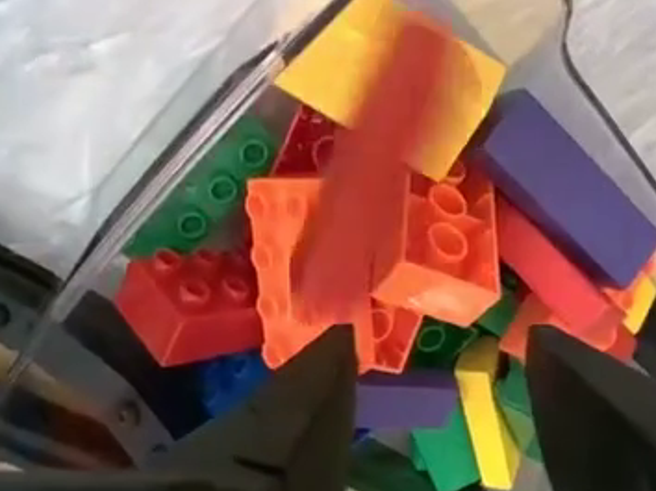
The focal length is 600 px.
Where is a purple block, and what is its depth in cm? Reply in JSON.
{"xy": [542, 169], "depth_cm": 18.6}
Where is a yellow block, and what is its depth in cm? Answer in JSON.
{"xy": [497, 453], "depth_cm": 27.1}
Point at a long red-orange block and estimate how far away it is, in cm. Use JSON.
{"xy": [188, 293], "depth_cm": 17.9}
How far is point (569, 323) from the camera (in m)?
0.197
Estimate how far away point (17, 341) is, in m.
0.203
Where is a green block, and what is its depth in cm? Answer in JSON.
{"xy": [197, 206], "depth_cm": 19.7}
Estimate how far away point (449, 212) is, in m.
0.178
